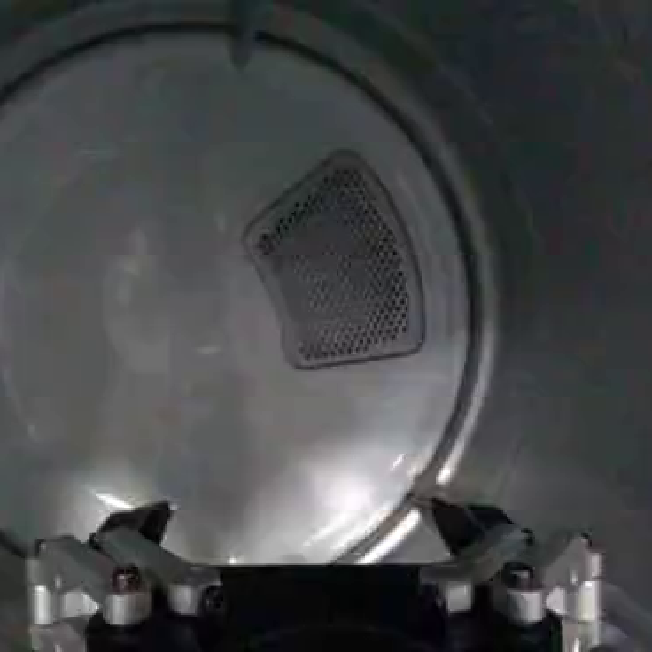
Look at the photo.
Is the perforated vent's width under 0.11 meters?

no

How far does the camera sit from the perforated vent?

0.584 meters

